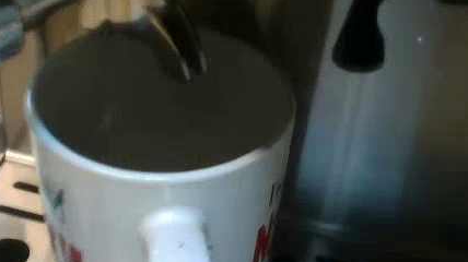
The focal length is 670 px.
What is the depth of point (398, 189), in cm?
26.1
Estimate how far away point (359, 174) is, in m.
0.26
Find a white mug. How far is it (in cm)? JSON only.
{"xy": [161, 170], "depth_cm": 17.9}
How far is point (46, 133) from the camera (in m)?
0.19
